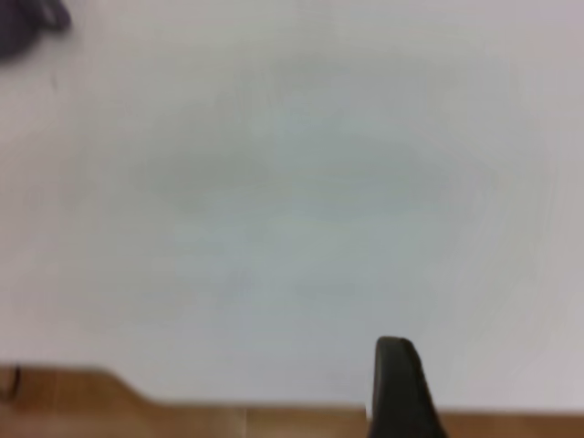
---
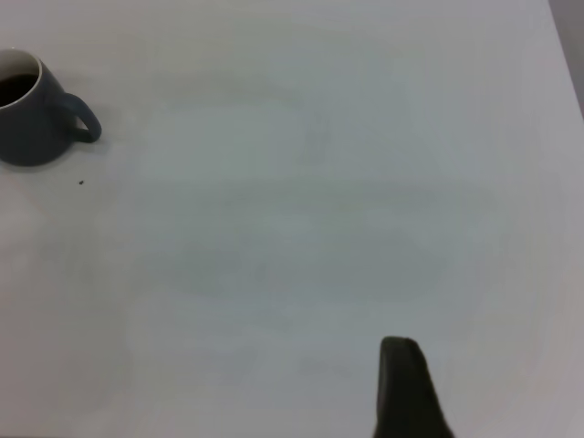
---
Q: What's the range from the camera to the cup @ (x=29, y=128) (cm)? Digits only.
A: 52.1
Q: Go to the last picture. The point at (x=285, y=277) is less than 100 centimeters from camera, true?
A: Yes
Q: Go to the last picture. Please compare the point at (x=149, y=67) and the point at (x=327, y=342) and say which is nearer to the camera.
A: point at (x=327, y=342)
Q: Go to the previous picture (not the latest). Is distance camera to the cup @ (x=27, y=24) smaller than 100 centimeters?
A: Yes
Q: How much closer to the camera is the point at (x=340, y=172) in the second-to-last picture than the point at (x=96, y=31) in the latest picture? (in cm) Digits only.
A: 16.7
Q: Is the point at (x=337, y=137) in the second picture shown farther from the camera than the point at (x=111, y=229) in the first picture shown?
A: Yes
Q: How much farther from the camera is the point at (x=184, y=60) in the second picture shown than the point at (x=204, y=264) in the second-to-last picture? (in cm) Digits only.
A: 17.1
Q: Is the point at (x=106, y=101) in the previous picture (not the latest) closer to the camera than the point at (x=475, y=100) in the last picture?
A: Yes
